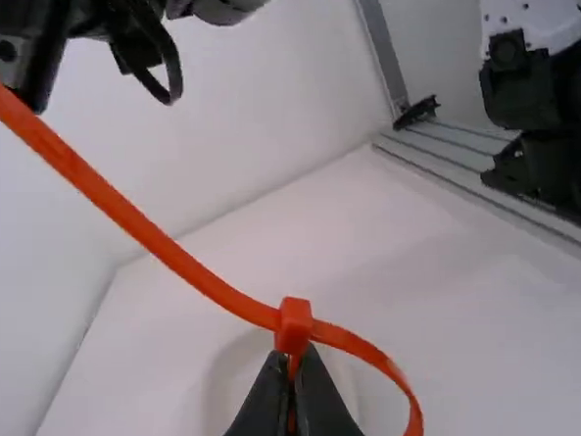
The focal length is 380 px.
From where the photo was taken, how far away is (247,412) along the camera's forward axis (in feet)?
0.20

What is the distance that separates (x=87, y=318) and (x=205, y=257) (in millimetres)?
260

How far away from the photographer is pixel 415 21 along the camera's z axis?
78.5cm

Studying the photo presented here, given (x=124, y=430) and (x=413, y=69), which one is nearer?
(x=124, y=430)

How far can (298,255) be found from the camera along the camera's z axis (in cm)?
60.8

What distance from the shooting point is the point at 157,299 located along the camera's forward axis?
2.285ft

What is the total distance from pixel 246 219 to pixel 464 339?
57.3 cm

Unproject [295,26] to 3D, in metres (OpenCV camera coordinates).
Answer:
(0.010, -0.398, 0.803)

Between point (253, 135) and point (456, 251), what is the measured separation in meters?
0.56

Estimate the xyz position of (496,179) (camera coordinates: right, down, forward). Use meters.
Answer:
(0.250, -0.046, 0.463)

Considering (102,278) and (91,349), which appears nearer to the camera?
(91,349)

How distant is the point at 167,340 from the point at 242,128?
1.624ft

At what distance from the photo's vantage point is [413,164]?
2.194ft

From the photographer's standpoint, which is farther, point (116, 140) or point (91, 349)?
point (116, 140)

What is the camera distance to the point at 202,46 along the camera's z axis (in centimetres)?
79.1

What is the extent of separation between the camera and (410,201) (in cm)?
60.1

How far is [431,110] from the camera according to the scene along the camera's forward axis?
807mm

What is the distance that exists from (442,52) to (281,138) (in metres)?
0.39

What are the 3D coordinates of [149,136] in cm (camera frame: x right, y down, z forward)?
(-30.9, -17.8, 84.1)

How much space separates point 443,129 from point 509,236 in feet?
1.08

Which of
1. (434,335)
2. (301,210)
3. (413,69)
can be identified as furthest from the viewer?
(413,69)

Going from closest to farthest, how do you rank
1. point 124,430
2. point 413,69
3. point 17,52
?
point 17,52
point 124,430
point 413,69

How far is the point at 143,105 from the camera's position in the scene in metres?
0.82
